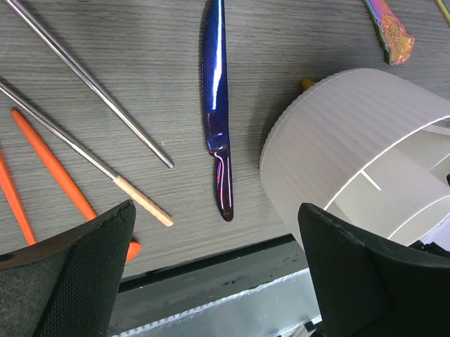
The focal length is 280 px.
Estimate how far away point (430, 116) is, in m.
0.157
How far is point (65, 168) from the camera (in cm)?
18.7
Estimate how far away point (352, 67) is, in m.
0.232
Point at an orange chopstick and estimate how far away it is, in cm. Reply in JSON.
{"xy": [7, 182], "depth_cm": 17.3}
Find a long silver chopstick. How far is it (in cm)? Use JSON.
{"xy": [63, 54], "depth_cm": 14.2}
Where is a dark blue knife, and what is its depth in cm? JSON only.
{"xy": [214, 83], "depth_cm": 18.4}
